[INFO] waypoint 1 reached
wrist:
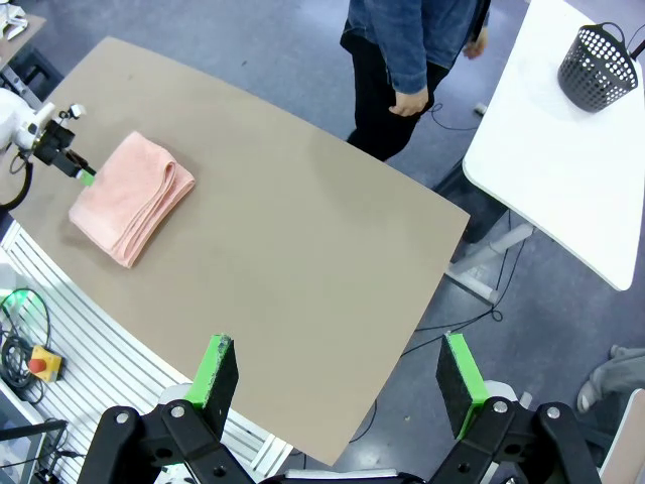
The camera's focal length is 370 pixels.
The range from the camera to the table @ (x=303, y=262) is seventy-two centimetres.
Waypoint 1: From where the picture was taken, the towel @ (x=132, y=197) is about sixty-eight centimetres away.
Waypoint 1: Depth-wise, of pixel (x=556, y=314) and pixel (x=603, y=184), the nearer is pixel (x=603, y=184).
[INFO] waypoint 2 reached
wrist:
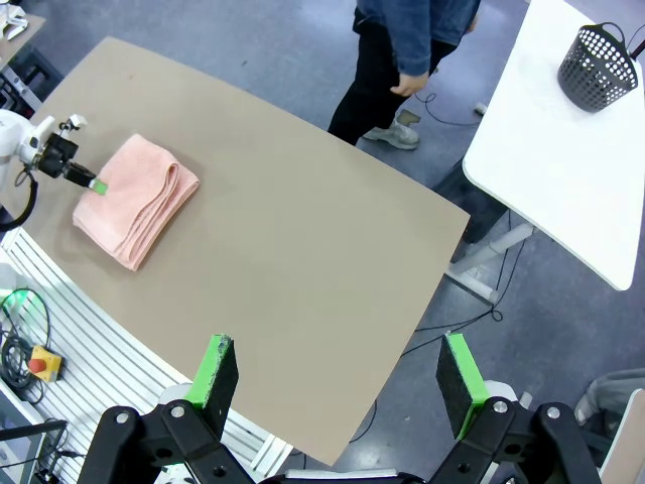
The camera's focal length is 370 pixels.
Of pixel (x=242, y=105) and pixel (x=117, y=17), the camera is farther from pixel (x=117, y=17).
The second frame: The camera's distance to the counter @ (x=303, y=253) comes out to seventy-three centimetres.
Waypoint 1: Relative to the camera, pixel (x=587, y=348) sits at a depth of one hundred fifty-eight centimetres.
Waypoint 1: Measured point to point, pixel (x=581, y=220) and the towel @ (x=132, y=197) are one hundred eight centimetres apart.
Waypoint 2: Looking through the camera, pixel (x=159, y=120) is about eighty centimetres away.
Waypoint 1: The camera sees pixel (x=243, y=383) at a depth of sixty-five centimetres.
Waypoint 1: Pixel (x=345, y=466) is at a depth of one hundred forty-four centimetres.
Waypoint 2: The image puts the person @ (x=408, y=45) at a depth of seventy-eight centimetres.
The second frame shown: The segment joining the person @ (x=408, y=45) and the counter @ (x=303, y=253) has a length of fifty-six centimetres.
